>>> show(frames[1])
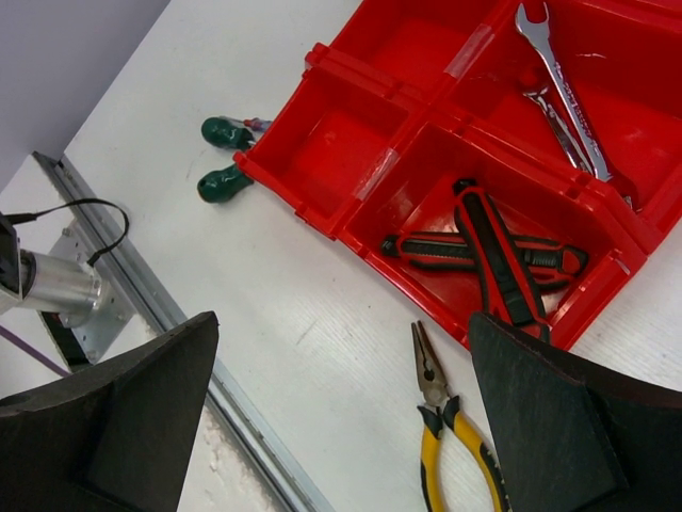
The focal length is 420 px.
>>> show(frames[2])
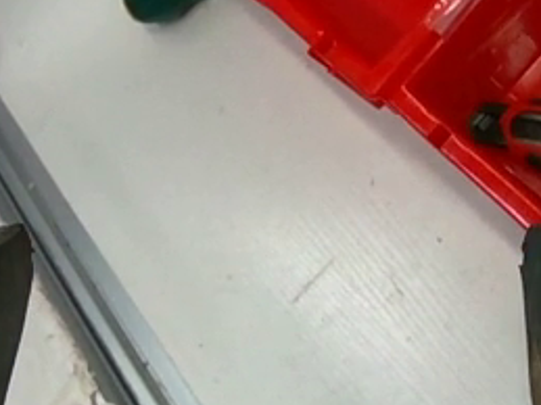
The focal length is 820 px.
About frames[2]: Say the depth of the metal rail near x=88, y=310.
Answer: 47.6cm
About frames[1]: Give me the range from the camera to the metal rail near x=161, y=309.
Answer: 47.9cm
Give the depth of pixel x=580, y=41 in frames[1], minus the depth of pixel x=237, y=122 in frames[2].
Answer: -14.3cm
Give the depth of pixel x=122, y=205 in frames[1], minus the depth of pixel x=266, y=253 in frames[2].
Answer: 13.0cm
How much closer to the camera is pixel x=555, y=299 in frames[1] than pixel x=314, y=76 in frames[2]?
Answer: 12.3cm
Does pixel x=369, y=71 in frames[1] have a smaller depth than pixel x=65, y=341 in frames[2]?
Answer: Yes
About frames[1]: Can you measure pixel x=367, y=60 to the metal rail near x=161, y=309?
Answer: 35.7cm
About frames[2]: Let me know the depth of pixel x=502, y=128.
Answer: 35.2cm
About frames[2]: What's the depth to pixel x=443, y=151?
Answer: 30.4cm
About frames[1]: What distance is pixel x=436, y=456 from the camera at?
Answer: 31.6cm
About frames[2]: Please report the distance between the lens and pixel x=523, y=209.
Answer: 28.6cm
